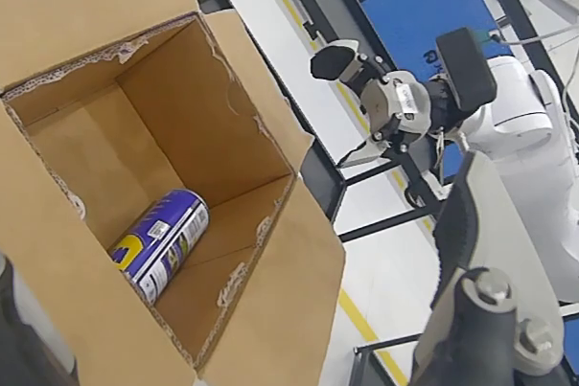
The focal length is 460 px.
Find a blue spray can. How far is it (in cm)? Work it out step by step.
Pixel: (160, 243)
Edges: (140, 218), (185, 260)
Span in the image = √((185 − 140)² + (260 − 218)²) = 62 px
Real span ≈ 6.4 cm
Depth = focal length × real span ÷ span in the image = 460 × 6.4 ÷ 62 = 47.5 cm
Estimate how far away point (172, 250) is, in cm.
46.8
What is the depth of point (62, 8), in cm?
33.8
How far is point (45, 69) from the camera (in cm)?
31.4
